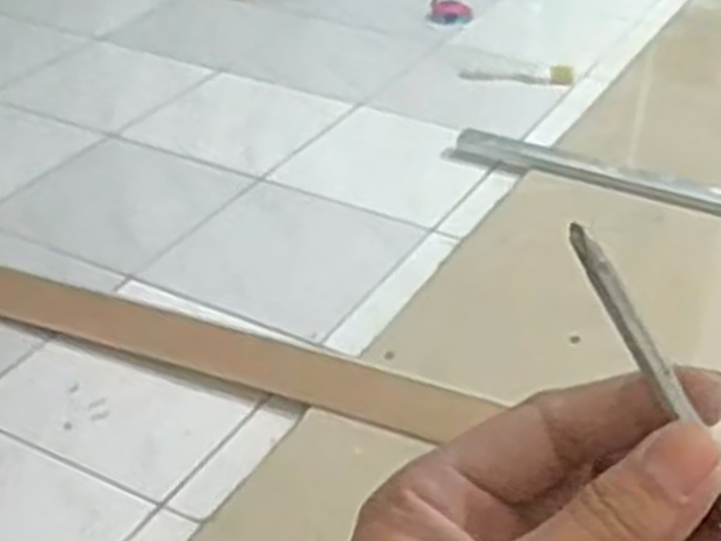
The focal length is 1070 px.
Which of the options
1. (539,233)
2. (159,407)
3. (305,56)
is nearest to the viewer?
(159,407)

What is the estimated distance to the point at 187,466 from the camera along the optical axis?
115.7 centimetres

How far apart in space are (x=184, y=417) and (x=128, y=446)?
2.76 inches

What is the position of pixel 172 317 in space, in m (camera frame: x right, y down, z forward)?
(-0.244, 0.061, 1.401)

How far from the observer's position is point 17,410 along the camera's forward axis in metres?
1.251

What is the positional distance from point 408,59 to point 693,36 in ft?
2.104

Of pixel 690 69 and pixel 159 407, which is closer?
pixel 159 407

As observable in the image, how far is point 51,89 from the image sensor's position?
1930mm

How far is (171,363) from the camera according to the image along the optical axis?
1.311m

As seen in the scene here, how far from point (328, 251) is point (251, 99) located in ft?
1.626

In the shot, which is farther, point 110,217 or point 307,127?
point 307,127

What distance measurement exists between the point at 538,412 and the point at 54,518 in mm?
933

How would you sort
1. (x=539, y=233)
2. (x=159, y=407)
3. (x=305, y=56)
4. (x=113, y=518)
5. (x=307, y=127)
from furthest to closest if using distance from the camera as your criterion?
(x=305, y=56) → (x=307, y=127) → (x=539, y=233) → (x=159, y=407) → (x=113, y=518)

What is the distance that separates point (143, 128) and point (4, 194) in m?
0.275

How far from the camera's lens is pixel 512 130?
69.09 inches

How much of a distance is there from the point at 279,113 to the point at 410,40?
1.111 ft

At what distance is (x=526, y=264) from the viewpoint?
4.736ft

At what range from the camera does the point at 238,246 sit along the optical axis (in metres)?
1.553

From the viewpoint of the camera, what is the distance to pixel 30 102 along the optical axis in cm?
190.3

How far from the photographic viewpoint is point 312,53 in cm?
204.7

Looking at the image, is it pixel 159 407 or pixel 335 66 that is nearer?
pixel 159 407

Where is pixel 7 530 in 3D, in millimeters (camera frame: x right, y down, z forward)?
(-356, 262, 1090)

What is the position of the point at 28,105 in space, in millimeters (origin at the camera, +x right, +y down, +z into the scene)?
(-579, -288, 1896)
